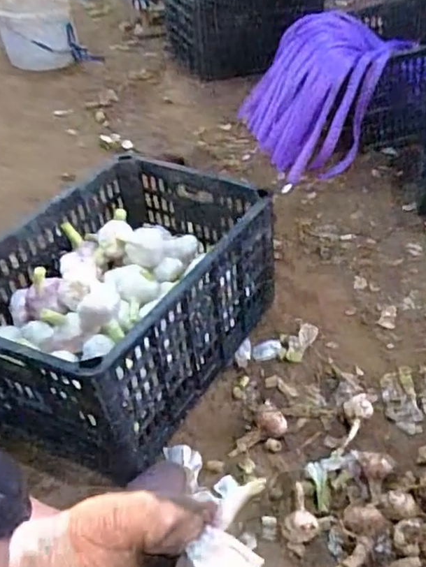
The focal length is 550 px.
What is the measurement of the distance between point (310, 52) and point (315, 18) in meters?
0.104

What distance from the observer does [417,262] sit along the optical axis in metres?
1.049

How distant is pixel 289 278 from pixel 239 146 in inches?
23.55

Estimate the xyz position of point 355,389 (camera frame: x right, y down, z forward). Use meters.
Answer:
(0.223, 0.166, 0.815)

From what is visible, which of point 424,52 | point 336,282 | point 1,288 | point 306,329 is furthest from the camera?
point 424,52

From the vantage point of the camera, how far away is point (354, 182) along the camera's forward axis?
1.299 meters

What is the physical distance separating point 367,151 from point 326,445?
2.685 feet

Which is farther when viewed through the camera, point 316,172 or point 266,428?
point 316,172

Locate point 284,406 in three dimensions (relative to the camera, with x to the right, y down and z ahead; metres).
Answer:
(0.115, 0.193, 0.836)

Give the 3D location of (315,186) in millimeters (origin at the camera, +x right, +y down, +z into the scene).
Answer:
(252, -227, 1307)

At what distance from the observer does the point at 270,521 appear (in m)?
0.687

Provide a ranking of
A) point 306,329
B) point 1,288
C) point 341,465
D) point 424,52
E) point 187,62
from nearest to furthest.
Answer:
point 341,465 → point 1,288 → point 306,329 → point 424,52 → point 187,62

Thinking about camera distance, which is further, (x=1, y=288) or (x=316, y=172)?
(x=316, y=172)

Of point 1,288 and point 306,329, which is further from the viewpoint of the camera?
point 306,329

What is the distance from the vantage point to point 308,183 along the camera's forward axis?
1.316m

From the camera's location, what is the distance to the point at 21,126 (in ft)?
5.530

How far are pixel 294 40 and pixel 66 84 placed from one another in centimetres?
87.0

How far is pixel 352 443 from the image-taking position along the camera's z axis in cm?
74.7

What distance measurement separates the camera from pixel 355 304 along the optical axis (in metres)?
0.998

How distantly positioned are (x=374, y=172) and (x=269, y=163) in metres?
0.265

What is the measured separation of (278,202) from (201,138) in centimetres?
40.5

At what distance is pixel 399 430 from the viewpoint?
2.478 feet

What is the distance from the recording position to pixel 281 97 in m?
1.456
